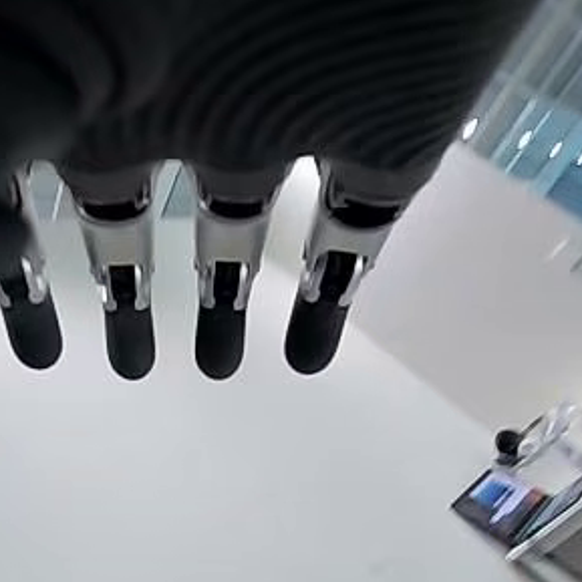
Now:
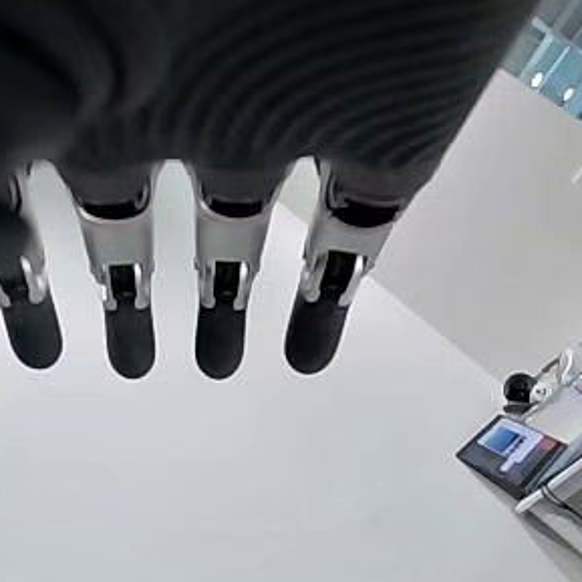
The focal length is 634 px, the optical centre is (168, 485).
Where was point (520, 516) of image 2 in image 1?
[510, 565]
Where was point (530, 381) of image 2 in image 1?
[517, 437]
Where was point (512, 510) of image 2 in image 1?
[503, 559]
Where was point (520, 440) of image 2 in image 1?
[509, 492]
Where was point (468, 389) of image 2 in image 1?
[460, 445]
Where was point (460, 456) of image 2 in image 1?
[454, 507]
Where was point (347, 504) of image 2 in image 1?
[353, 559]
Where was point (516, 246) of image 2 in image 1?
[502, 316]
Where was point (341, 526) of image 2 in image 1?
[348, 580]
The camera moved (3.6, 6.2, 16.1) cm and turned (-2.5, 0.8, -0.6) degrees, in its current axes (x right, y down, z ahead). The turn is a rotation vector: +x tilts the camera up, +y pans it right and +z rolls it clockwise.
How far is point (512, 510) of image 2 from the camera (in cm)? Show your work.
Match in image 1: (503, 559)
Lens distortion: small
Without the rotation = (503, 559) rotated by (2.5, -0.8, 0.6) degrees = (490, 534)
Shift in y = 534 - 510 = 24 px
Pixels from centre = 534 - 485 = 49 px
Depth = (focal length · move down - pixels from centre · move ahead) / shift = (634 · 6.2 - 49 · 16.1) / 24 = (3930.8 - 788.9) / 24 = 3141.9 / 24 = 130.9 cm
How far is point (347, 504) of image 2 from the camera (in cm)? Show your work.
Match in image 1: (353, 559)
Lens distortion: small
Without the rotation = (353, 559) rotated by (2.5, -0.8, 0.6) degrees = (342, 533)
Shift in y = 533 - 504 = 29 px
Pixels from centre = 533 - 485 = 48 px
Depth = (focal length · move down - pixels from centre · move ahead) / shift = (634 · 6.2 - 48 · 16.1) / 29 = (3930.8 - 772.8) / 29 = 3158 / 29 = 108.9 cm
